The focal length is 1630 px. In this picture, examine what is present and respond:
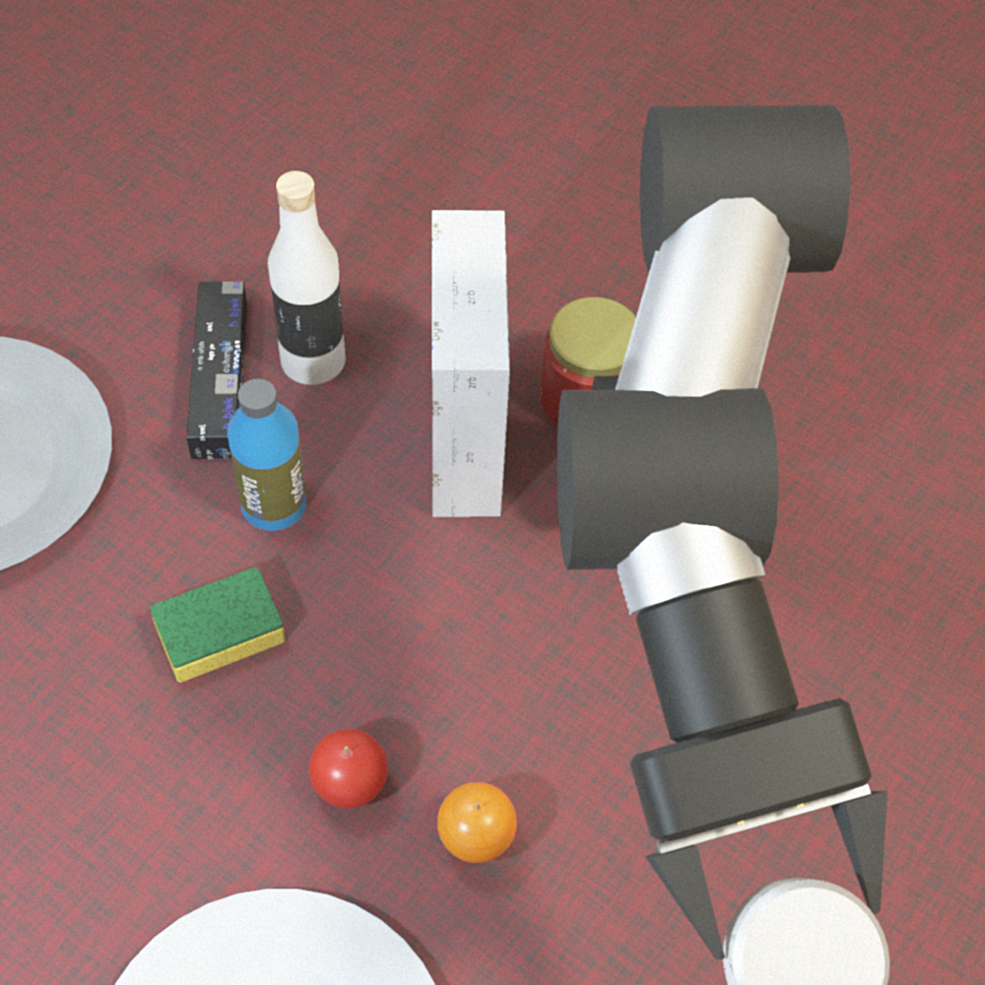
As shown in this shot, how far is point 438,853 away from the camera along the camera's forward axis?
126.4 cm

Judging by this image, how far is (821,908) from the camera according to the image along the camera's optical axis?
2.869 ft

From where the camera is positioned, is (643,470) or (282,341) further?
(282,341)

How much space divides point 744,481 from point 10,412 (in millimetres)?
827

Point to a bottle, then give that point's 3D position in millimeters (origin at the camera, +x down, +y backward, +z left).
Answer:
(266, 458), at (-28, -1327, 184)

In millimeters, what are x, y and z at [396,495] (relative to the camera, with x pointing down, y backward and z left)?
(3, -1443, 85)

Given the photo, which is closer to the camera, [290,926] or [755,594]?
[755,594]

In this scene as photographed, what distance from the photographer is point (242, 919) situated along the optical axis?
121.8cm

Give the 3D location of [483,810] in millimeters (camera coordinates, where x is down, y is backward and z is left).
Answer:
(239, -1225, 7)

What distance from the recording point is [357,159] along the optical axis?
166.6 cm

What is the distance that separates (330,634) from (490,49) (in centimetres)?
72.8

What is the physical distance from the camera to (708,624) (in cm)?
88.1

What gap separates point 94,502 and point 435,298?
1.220ft

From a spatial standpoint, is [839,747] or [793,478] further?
[793,478]

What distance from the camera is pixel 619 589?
139.7 cm

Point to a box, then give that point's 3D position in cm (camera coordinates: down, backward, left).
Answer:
[469, 361], at (-10.1, -125.9, 1.8)

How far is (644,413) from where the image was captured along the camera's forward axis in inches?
35.22

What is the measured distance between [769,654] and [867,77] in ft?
3.442

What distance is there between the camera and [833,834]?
1281 mm
